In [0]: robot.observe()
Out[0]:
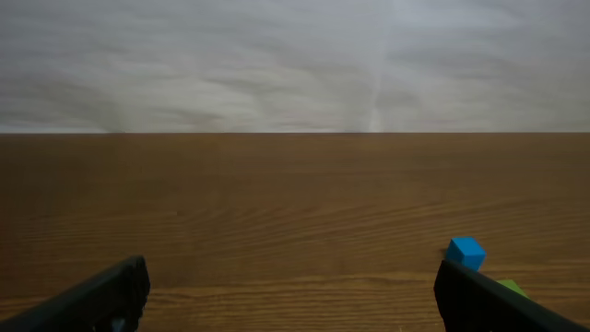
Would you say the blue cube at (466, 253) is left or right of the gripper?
Right.
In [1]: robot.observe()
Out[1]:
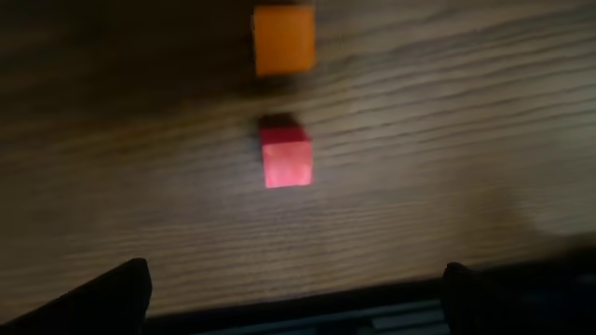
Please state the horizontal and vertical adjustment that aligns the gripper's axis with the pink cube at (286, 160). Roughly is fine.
Left 7 millimeters and up 10 millimeters.
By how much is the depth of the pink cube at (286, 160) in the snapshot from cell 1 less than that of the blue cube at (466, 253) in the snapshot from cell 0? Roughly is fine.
168 millimeters.
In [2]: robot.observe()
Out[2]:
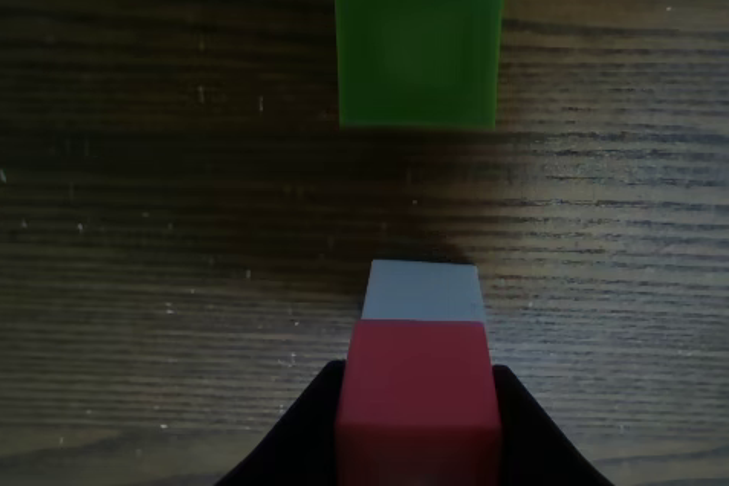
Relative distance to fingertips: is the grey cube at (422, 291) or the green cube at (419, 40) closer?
The grey cube.
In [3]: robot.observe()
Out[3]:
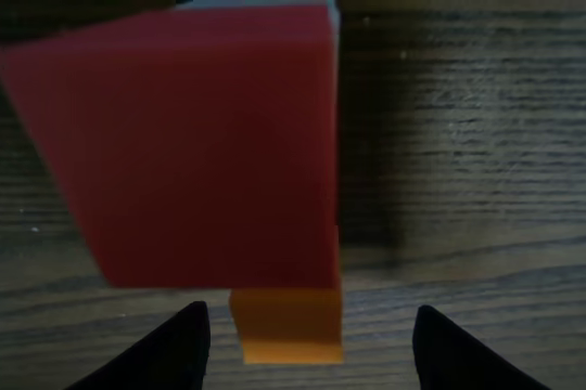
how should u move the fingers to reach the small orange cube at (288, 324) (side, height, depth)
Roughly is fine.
Left 4 millimeters, up 12 millimeters and back 11 millimeters.
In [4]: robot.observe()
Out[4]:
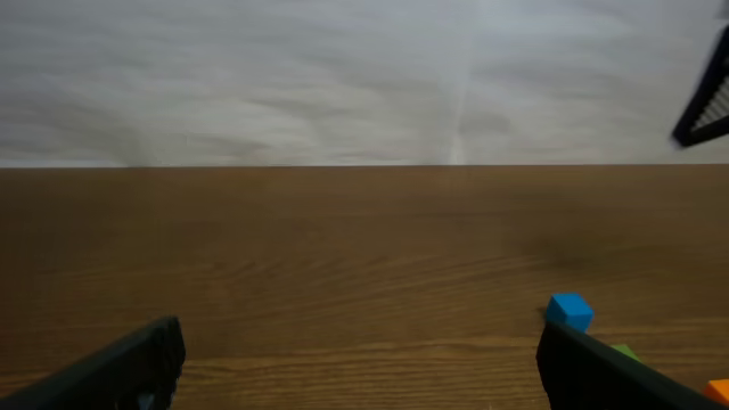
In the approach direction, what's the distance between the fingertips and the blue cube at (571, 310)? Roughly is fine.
192 millimeters.
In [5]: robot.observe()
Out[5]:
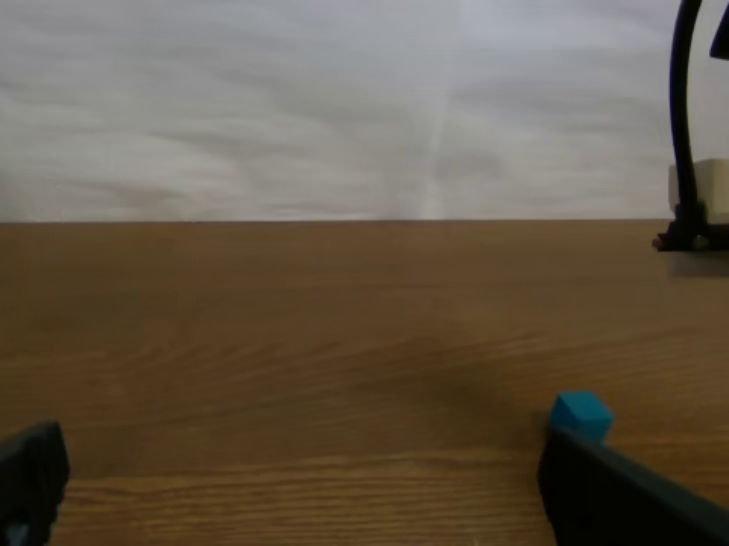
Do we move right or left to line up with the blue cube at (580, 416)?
Right.
